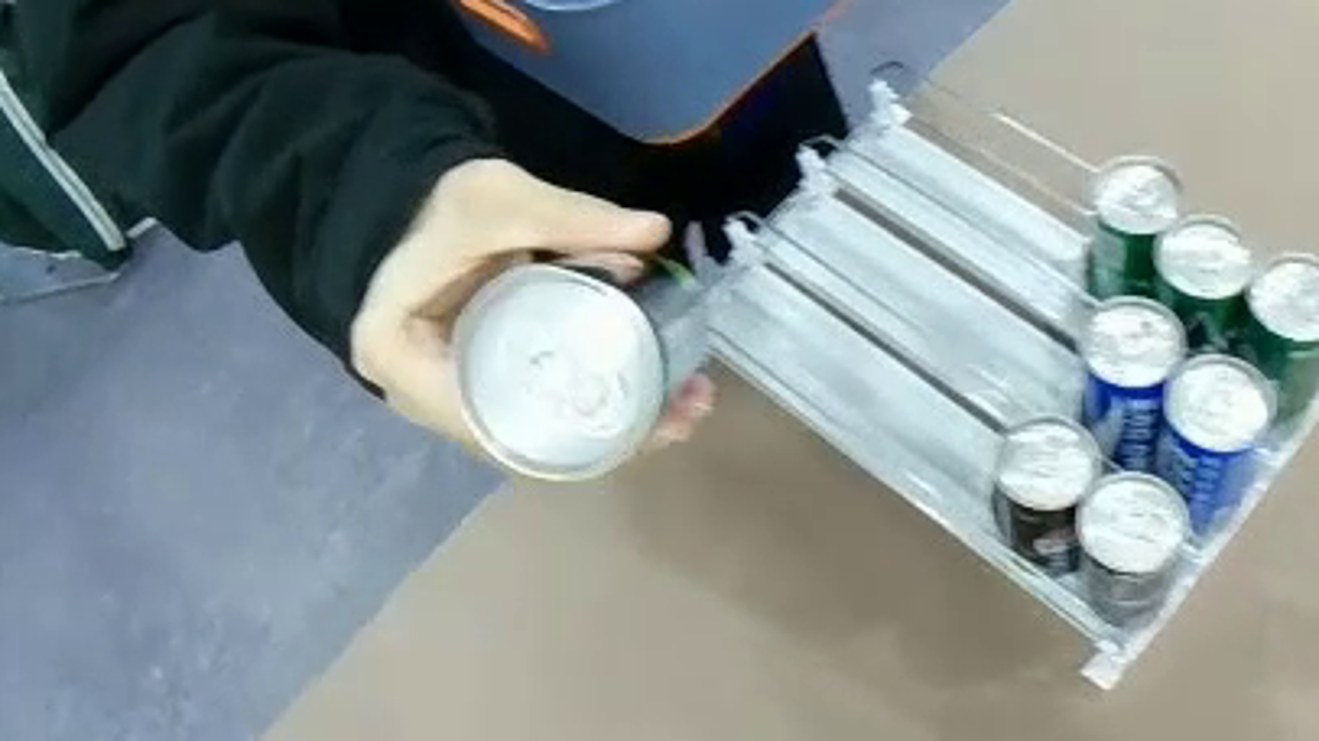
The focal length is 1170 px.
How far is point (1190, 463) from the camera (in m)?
0.564
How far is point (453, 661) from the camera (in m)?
0.730
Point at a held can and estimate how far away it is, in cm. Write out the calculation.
Pixel: (560, 365)
Opposite edges: (578, 271), (578, 479)
Span in pixels = 479 - 271 = 208 px
Actual span ≈ 5.2 cm
Depth = focal length · actual span / span in pixels = 1170 · 5.2 / 208 = 29.2 cm
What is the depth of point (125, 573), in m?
1.886
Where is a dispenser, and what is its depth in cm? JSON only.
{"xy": [891, 284], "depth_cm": 77.0}
